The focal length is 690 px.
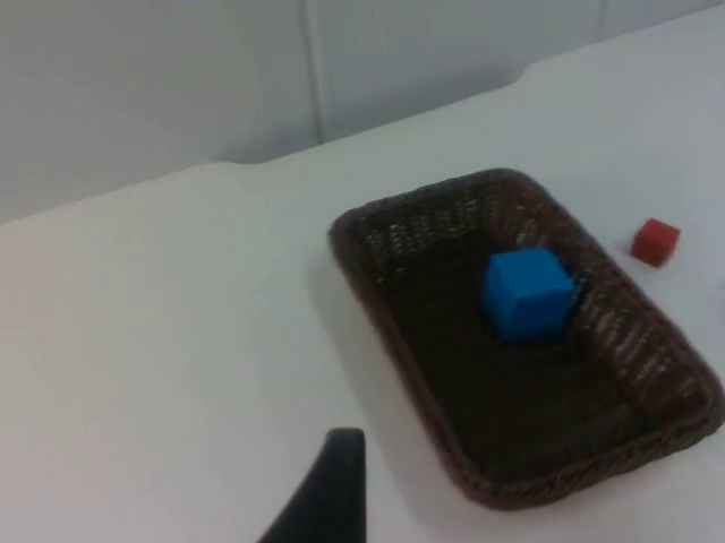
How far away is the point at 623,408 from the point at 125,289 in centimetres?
43.1

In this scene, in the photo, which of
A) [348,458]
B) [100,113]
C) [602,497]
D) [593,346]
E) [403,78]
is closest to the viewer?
[348,458]

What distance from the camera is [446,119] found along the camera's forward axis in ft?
2.672

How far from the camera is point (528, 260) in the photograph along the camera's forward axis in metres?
0.543

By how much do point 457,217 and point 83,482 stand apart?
0.368 m

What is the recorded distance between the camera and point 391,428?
51.4 cm

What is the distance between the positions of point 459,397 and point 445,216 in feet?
0.578

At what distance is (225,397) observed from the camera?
54.0cm

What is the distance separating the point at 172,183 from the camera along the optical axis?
74.1 centimetres

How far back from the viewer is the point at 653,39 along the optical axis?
3.067 ft

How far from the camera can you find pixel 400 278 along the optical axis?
24.08 inches

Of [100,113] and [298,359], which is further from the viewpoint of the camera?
[100,113]

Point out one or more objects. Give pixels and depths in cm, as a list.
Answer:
- big block [527,292]: 51.9 cm
- red block [656,240]: 60.9 cm
- basket [368,284]: 53.0 cm

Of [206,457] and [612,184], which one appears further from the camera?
[612,184]

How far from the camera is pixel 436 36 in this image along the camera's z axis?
2.619ft

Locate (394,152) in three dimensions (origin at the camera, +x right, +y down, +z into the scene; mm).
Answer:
(31, -146, 769)

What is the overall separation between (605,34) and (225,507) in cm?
78.4

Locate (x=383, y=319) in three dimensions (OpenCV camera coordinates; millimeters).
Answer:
(12, 26, 505)
